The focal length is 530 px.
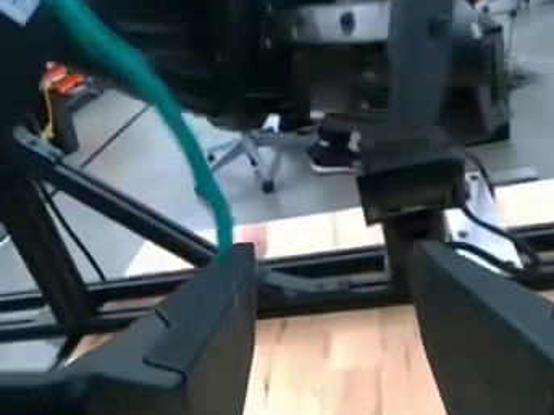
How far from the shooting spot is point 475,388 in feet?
0.267

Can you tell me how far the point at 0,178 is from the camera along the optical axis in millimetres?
479

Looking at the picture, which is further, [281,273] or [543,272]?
[281,273]

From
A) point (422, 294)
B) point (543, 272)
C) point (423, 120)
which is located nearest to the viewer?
point (422, 294)

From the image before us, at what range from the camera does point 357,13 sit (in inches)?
5.18

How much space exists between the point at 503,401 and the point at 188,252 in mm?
441

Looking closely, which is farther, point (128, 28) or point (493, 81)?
point (493, 81)

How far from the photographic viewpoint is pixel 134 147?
3864 millimetres

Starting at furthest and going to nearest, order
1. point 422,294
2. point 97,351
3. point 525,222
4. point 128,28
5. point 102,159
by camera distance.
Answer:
point 102,159 > point 525,222 > point 128,28 > point 422,294 > point 97,351

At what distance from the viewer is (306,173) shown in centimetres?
276.3

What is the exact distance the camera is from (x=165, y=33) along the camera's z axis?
0.526ft

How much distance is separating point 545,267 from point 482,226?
6.3 cm

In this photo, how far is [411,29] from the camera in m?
0.116

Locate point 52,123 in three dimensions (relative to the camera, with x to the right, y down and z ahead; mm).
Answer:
(-1674, -630, 3862)

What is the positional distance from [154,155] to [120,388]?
368.3 centimetres

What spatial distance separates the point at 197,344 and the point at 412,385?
0.382m

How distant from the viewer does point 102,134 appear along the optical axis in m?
4.285

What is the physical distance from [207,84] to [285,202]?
2357 mm

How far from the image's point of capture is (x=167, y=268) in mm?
626

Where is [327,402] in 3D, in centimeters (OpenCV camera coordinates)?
(3.9, 15.2, 41.5)

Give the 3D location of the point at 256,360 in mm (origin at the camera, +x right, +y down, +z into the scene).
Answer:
(-19, 137, 477)

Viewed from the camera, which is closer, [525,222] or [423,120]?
[423,120]

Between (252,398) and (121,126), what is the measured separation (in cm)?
424.1
